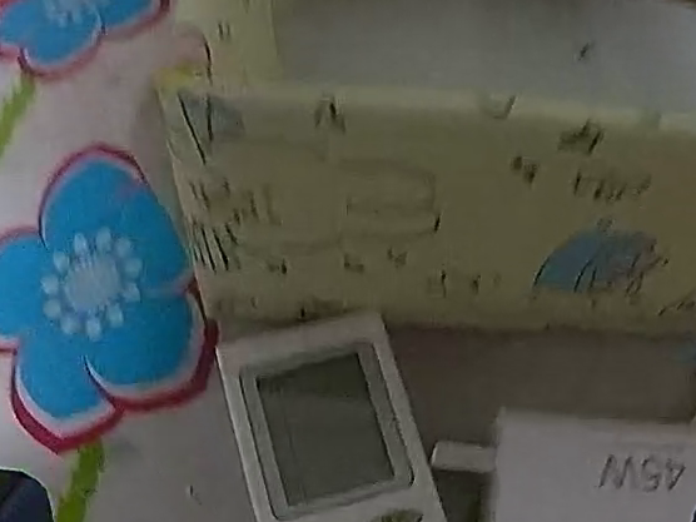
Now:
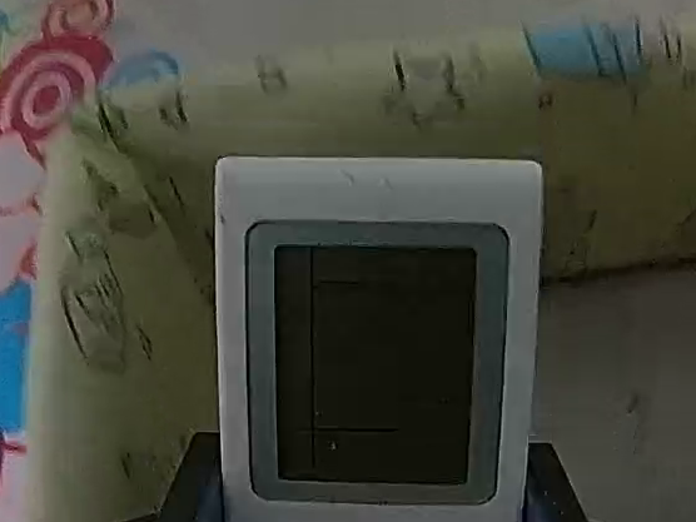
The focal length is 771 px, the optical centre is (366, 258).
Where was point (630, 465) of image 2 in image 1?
[578, 84]
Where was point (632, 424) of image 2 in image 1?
[580, 63]
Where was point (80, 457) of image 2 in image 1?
out of view
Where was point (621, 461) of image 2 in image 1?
[571, 80]
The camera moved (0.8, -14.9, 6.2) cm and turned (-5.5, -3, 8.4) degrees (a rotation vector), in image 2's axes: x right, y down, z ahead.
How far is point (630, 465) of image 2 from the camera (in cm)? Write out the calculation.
Match in image 1: (578, 84)
Lens distortion: too large to triangulate
Depth ≈ 18.4 cm
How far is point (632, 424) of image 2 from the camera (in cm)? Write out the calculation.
Match in image 1: (580, 63)
Lens distortion: too large to triangulate
Depth ≈ 18.8 cm
